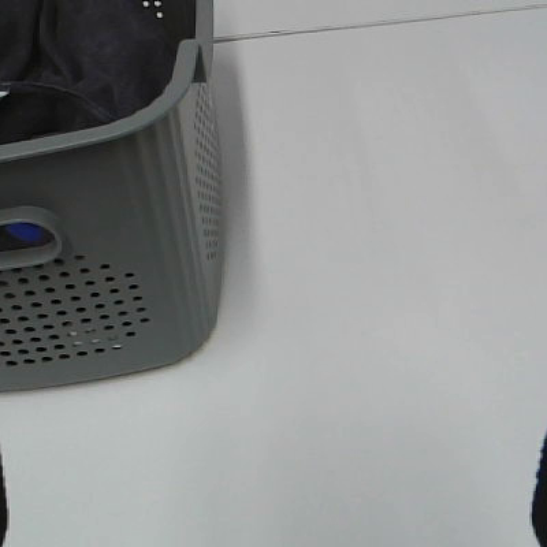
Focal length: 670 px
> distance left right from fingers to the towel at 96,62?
12.1 centimeters to the left
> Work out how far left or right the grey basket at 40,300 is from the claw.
11.8 centimeters to the left
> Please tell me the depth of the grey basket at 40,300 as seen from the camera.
35.7 centimeters
